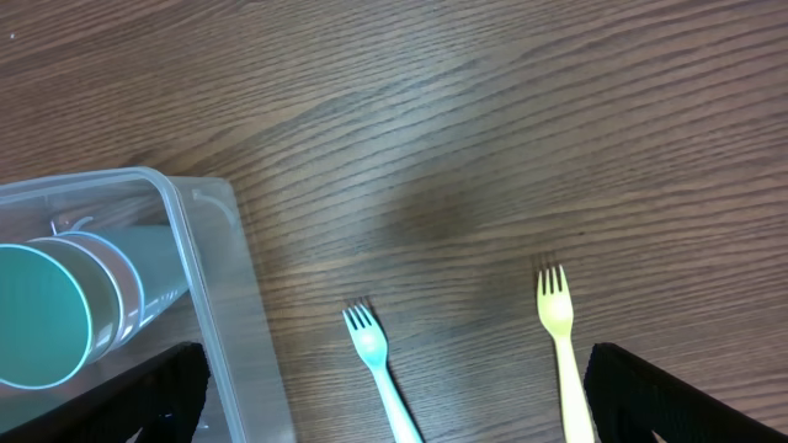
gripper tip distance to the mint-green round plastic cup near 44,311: 21.8 cm
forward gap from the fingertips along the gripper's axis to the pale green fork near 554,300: 17.8 cm
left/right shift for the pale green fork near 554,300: 12.3 cm to the right
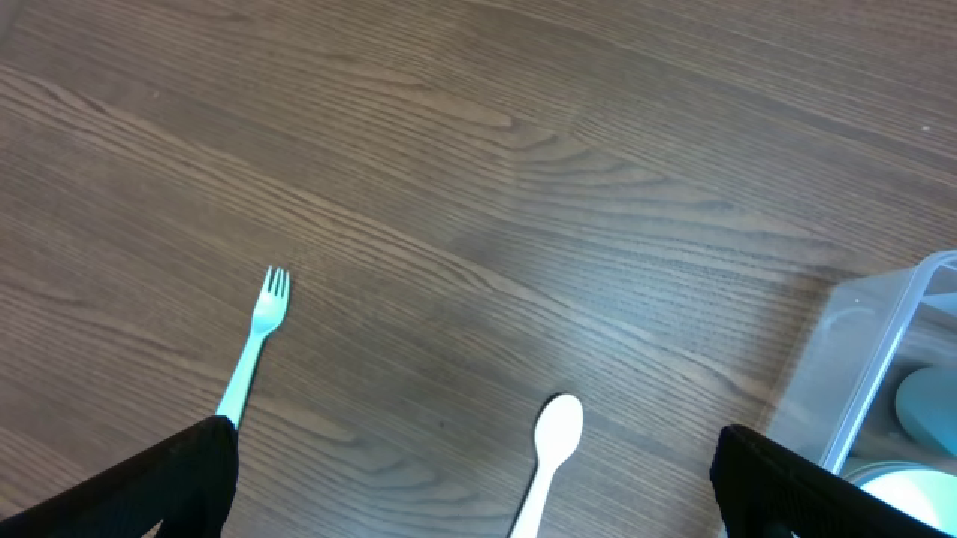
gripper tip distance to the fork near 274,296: 33.7 cm
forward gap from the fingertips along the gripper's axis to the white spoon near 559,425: 20.4 cm
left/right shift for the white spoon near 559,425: 6.0 cm to the right
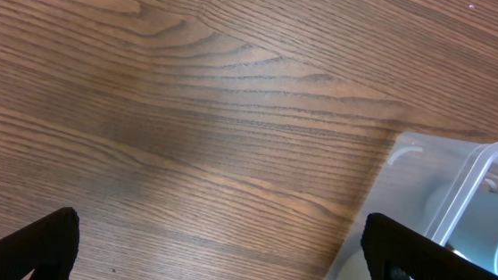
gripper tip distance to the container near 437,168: 31.2 cm
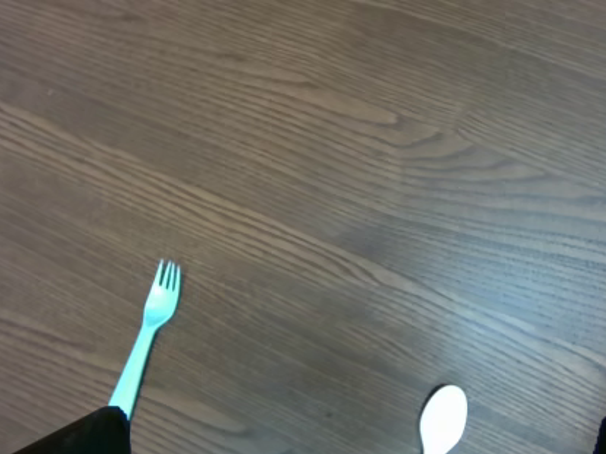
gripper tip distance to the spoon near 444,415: 28.6 cm
